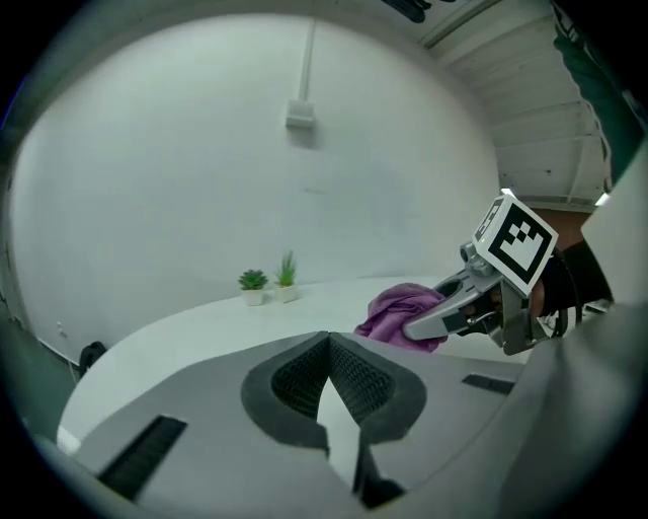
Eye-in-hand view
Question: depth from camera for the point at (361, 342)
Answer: Measured from the camera, the point at (361, 342) is 91 millimeters away.

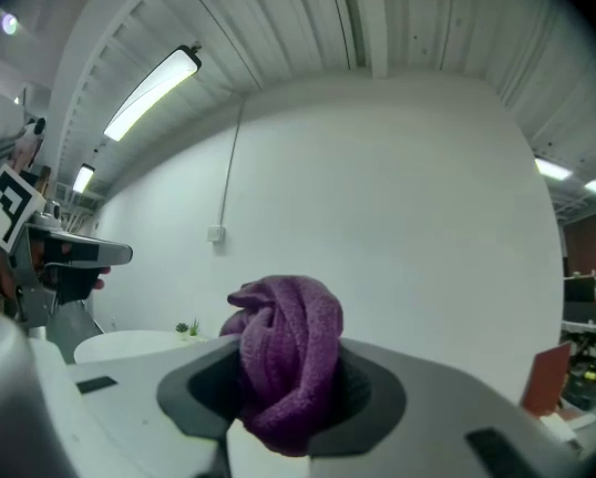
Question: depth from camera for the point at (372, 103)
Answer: Measured from the camera, the point at (372, 103) is 800 millimeters away.

